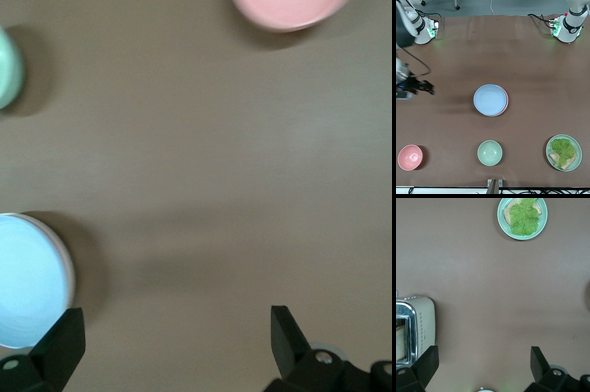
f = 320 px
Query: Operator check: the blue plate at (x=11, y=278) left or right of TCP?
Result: Left
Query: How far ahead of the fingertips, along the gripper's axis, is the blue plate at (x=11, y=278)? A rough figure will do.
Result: 30 cm
